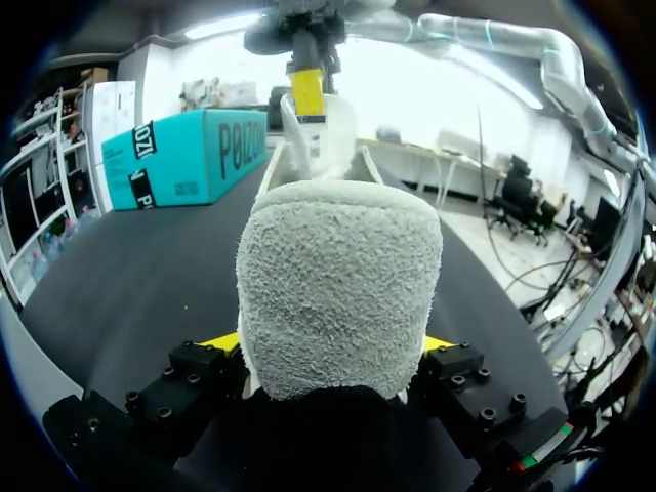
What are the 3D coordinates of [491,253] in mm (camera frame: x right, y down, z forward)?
(1728, 23, 1819)

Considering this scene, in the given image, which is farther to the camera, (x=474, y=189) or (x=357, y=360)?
(x=474, y=189)

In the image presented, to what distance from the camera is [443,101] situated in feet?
7.790

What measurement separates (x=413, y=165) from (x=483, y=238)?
60.97 inches

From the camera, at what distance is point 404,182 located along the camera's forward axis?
314.2 cm

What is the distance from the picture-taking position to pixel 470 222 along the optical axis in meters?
2.417

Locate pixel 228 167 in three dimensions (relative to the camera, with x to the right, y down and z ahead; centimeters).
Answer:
(-18.7, -15.7, 35.3)

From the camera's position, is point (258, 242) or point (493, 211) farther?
point (493, 211)

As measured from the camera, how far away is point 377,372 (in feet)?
0.206

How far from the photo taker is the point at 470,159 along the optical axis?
2602 millimetres

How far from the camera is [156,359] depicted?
101mm

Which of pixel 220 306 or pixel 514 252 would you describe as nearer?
pixel 220 306

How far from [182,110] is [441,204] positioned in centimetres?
413.2

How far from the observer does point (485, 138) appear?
2626 mm

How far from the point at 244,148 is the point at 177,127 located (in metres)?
0.202

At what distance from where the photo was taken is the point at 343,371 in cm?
6.1

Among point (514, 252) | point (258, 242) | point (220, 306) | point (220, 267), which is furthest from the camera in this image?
point (514, 252)

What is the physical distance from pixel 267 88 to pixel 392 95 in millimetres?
1707

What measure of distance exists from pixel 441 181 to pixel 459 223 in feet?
2.843

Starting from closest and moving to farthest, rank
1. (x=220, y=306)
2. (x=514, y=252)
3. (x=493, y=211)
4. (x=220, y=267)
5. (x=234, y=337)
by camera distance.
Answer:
(x=234, y=337) → (x=220, y=306) → (x=220, y=267) → (x=514, y=252) → (x=493, y=211)

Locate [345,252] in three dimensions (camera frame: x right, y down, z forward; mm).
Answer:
(4, 0, 55)

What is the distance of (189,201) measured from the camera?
30.0 centimetres

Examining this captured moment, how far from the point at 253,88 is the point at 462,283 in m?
2.945
